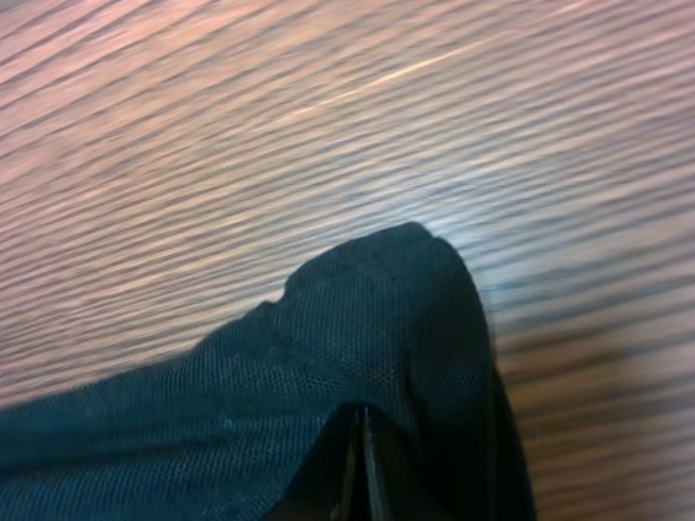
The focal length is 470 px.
* **point column 104, row 41 camera range (centimetres):** 14
* **nearest to cam (point column 585, row 414|point column 235, row 91):** point column 585, row 414
* **point column 474, row 240 depth value (centimetres):** 10
